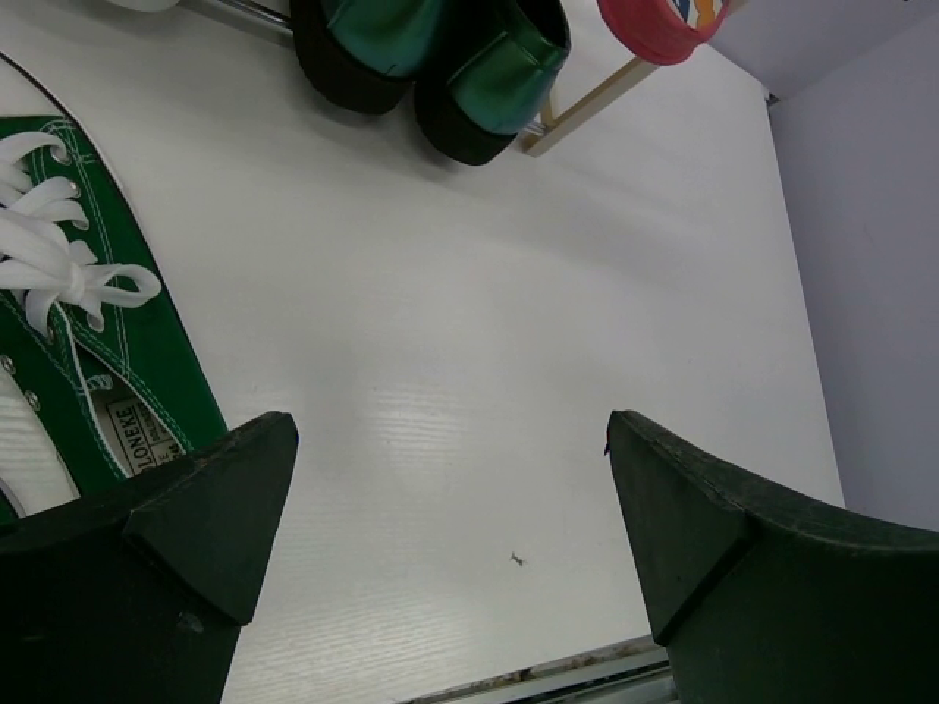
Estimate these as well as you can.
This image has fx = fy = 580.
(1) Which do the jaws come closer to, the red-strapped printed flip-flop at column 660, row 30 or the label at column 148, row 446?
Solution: the label
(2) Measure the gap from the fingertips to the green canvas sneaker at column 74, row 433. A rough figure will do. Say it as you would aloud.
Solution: eighteen centimetres
